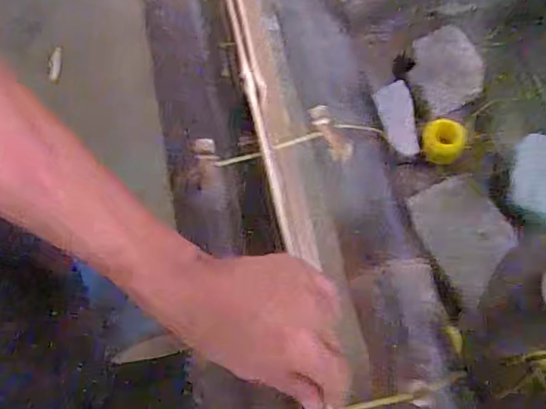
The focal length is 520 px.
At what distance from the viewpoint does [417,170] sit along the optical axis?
126.9 centimetres

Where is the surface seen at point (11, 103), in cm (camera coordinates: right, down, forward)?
(-14.3, -5.6, 29.7)

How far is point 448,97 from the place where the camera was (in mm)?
1349

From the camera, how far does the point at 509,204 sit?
1210mm

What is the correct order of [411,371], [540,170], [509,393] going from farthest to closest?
[540,170] → [509,393] → [411,371]

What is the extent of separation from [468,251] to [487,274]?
6.6 cm

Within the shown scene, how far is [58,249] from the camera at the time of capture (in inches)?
12.11

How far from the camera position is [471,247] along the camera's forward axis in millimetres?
1182

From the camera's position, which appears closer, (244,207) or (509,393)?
(244,207)

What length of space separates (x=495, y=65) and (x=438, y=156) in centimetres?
28.5

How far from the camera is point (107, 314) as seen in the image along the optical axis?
1.032 feet

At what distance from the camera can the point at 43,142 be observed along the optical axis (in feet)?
1.001

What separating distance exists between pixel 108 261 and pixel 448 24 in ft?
4.267

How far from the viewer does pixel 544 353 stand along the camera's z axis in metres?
0.659

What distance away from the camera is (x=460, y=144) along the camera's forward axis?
4.223 ft

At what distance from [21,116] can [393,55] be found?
48.63 inches

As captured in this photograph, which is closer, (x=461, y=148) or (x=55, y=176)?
(x=55, y=176)

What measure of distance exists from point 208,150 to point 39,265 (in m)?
0.125

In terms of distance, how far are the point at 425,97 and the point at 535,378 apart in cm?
87.9

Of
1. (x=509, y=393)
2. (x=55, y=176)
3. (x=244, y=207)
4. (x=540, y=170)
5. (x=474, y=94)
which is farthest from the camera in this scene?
(x=474, y=94)

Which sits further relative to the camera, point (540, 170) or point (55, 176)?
point (540, 170)

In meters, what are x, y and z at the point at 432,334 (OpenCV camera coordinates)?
(0.115, 0.094, 0.371)

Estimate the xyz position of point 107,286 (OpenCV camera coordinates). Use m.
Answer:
(-0.097, 0.048, 0.314)
